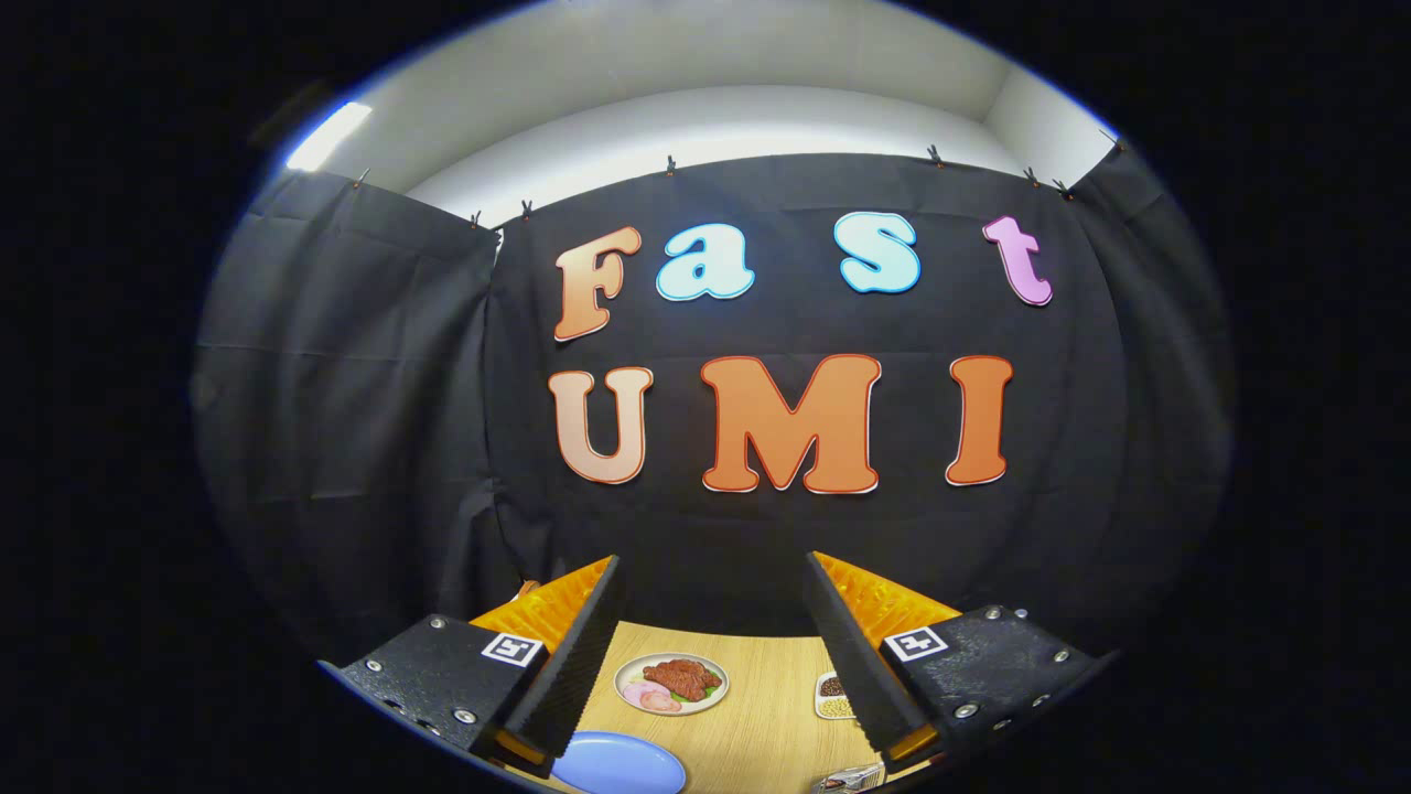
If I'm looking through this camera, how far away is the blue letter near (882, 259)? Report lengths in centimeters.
63.9 cm.
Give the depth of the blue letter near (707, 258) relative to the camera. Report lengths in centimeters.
74.5 cm.
